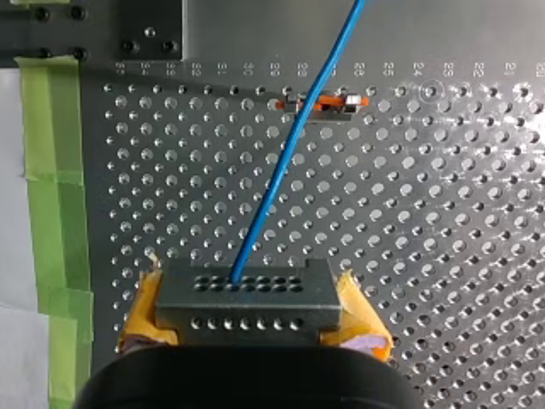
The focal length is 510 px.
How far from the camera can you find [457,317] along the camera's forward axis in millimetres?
399

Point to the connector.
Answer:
(247,295)

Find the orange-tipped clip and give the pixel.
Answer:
[336,104]

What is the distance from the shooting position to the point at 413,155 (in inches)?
14.97

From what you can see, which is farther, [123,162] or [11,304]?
[11,304]

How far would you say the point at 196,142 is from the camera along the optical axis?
39.6 centimetres

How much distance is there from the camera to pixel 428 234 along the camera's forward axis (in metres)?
0.390

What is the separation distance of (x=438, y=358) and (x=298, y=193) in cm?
16.9

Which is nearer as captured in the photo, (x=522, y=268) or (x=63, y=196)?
(x=522, y=268)

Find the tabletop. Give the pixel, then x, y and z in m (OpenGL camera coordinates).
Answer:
(474,212), at (0.146, -0.006, -0.383)

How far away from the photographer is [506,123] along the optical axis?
37.0 cm

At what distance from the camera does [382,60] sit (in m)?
0.371

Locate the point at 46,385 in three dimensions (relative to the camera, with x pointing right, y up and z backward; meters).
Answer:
(-0.206, -0.166, -0.455)

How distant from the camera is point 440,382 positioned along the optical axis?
1.346ft

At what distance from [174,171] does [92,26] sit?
0.125 m

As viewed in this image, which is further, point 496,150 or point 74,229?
point 74,229

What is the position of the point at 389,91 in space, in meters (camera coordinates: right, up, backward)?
(0.083, 0.080, -0.374)

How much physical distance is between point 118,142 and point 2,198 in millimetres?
117

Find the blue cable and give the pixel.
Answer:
[278,171]

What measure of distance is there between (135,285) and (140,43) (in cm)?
19.4

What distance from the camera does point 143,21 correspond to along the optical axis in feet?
1.245
